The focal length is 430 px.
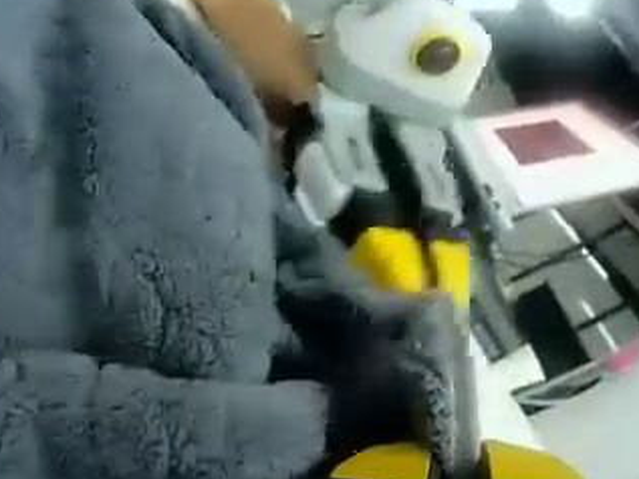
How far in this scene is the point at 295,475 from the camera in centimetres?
9.6

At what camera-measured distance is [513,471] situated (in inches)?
3.25

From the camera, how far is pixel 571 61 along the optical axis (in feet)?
6.78

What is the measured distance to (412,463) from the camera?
0.292 ft

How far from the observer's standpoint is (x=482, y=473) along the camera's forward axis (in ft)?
0.29

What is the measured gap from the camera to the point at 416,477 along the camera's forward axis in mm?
82

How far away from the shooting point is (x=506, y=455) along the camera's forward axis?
0.298 feet

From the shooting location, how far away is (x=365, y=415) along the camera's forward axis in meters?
0.11
